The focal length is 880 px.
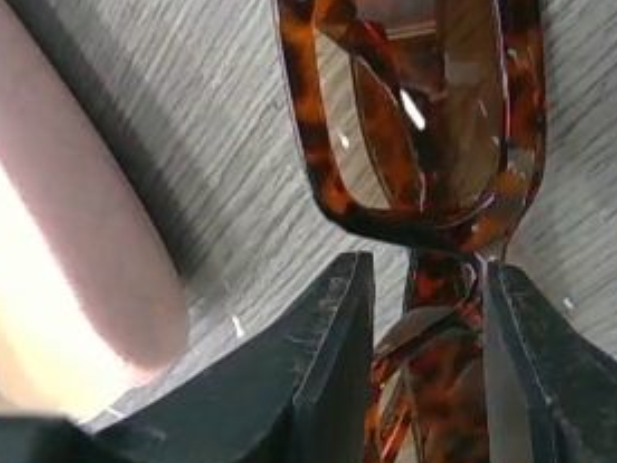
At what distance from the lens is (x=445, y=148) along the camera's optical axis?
5.74 inches

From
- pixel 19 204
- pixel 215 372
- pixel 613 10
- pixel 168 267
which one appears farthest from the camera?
pixel 168 267

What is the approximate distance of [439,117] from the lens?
0.144 m

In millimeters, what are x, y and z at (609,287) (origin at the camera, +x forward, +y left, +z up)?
(165, -58, -11)

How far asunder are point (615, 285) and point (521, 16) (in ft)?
0.185

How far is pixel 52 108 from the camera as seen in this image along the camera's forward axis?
8.93 inches

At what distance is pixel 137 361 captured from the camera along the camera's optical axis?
21.2 cm

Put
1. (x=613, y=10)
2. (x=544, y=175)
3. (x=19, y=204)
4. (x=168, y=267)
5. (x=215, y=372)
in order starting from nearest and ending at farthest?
1. (x=215, y=372)
2. (x=613, y=10)
3. (x=544, y=175)
4. (x=19, y=204)
5. (x=168, y=267)

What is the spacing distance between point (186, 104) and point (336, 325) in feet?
0.415

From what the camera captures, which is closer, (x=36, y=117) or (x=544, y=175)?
(x=544, y=175)

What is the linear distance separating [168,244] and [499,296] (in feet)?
0.497

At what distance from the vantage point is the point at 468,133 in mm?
145

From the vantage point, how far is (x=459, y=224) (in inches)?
5.85

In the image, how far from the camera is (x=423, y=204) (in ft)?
0.484

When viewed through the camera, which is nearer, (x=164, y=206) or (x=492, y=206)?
(x=492, y=206)

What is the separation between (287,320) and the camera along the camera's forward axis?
114 millimetres

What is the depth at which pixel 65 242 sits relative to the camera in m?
0.206

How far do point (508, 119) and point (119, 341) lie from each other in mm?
108

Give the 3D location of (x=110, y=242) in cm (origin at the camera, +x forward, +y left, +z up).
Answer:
(21.8, 4.6, -0.2)

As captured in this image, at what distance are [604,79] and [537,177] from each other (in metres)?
0.021

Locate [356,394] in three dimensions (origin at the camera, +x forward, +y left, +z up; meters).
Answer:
(0.123, -0.007, -0.022)

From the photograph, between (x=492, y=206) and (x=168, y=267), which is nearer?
(x=492, y=206)

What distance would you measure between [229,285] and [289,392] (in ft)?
0.520
